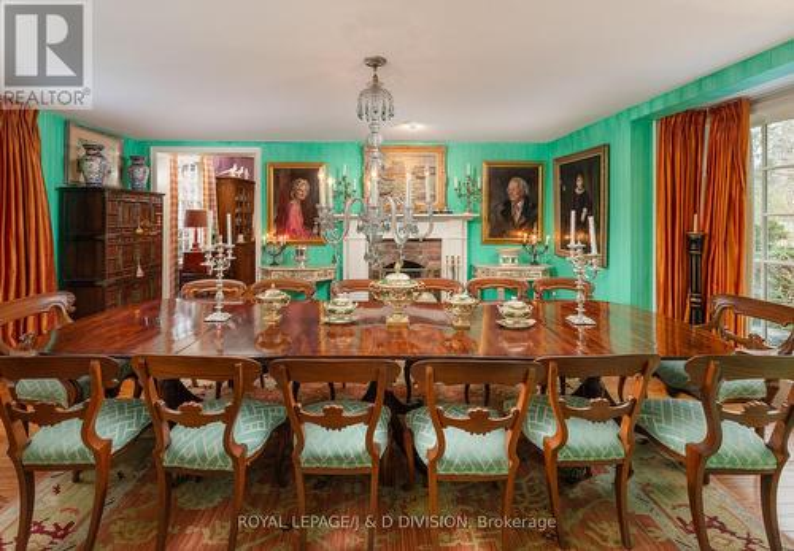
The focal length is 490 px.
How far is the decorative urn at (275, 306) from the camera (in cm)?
266.2
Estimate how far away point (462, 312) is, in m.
2.594
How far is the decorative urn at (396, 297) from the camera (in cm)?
263.5
